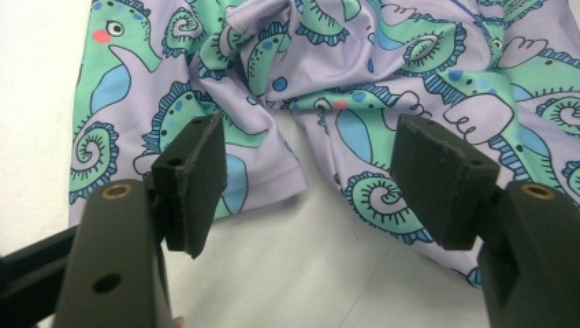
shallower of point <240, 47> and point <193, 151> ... point <193, 151>
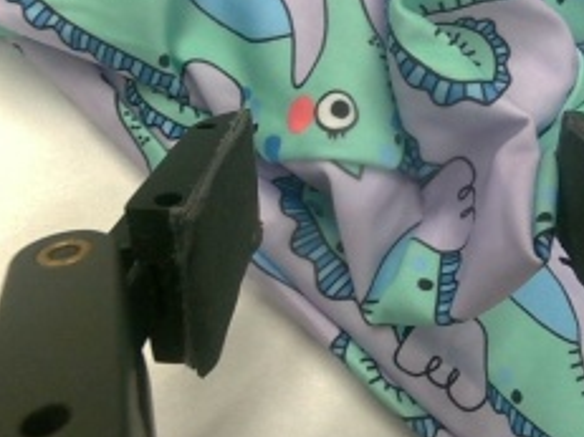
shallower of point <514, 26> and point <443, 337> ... point <514, 26>
